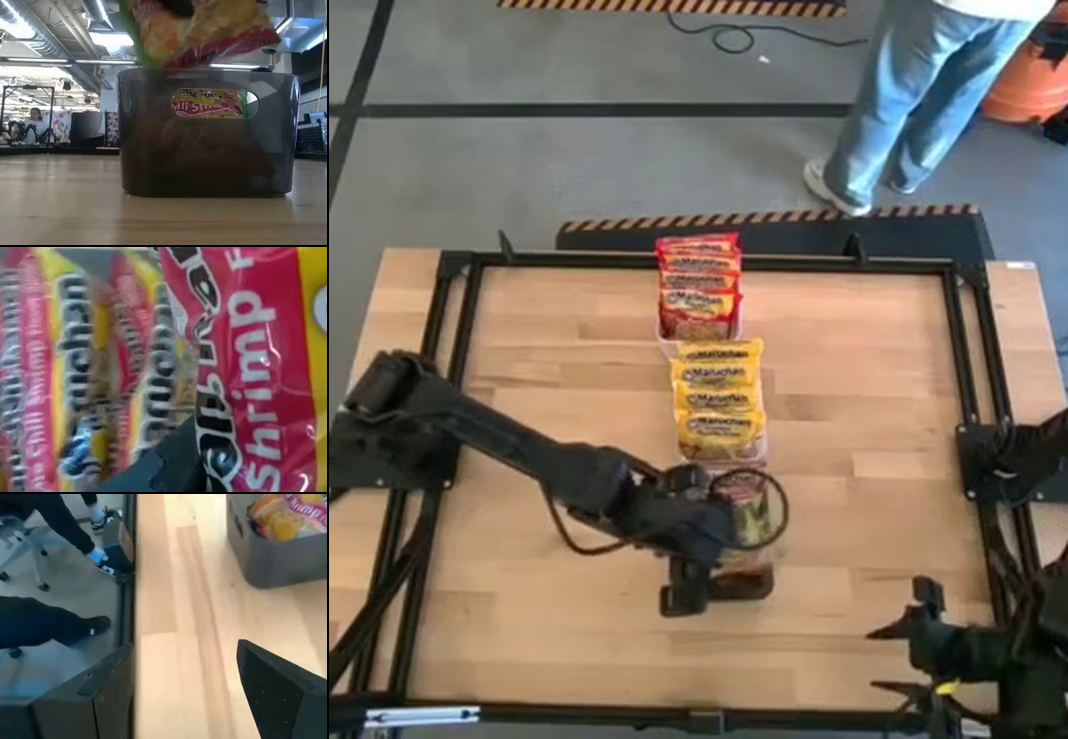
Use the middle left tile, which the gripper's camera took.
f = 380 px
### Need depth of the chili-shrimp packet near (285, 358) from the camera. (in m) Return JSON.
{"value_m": 0.056}

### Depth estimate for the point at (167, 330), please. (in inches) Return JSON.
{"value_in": 5.9}

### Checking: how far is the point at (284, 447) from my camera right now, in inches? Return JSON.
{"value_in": 2.3}

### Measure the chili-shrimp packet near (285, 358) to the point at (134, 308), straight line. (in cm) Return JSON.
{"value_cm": 11.0}

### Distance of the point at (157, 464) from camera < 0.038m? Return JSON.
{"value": false}

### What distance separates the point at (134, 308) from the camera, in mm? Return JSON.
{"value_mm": 159}

